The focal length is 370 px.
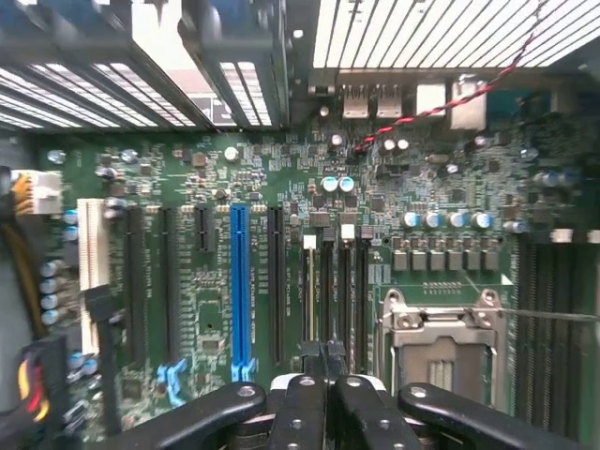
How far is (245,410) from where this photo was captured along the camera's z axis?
3.65 inches

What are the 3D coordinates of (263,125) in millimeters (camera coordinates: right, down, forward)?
(-19, -56, 198)

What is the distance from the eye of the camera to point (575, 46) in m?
0.154

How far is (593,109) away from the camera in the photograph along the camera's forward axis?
0.694 ft

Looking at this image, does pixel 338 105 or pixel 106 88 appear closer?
pixel 106 88

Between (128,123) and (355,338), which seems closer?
(128,123)

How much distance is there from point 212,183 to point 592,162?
0.727 feet

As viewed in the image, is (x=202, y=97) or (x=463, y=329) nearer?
(x=202, y=97)

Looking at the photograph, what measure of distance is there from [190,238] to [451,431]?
6.52 inches

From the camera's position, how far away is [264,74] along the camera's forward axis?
12.7cm

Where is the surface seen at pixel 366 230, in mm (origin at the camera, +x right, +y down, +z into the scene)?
(35, 0, 195)

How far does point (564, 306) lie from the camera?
0.215 metres

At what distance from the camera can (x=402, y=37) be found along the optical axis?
14.3cm

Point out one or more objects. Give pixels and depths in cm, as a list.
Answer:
- metal CPU socket [442, 343]: 21.4 cm

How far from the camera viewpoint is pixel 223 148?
212 mm

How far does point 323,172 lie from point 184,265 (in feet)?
0.320

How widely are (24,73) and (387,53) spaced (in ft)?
0.449

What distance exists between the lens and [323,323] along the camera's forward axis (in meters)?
0.213
